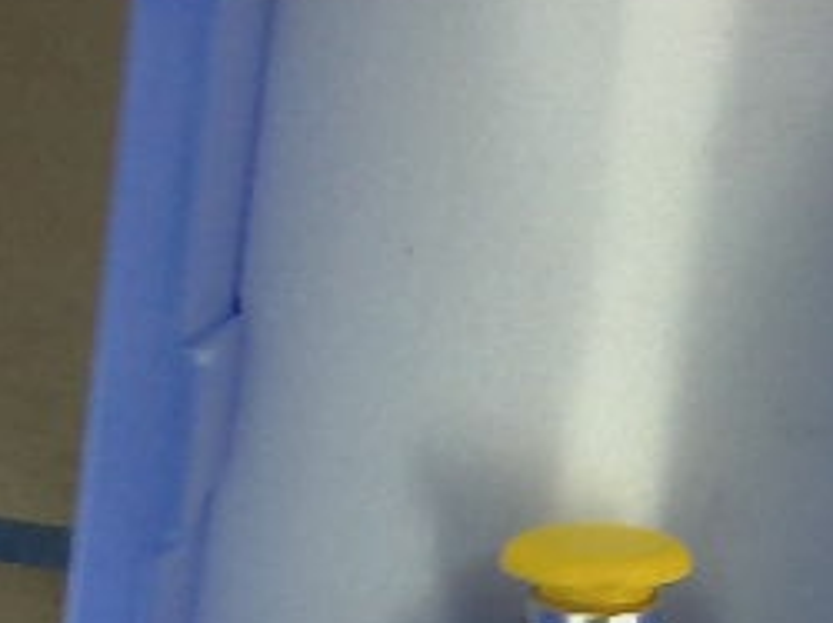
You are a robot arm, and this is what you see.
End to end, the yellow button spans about 38 mm.
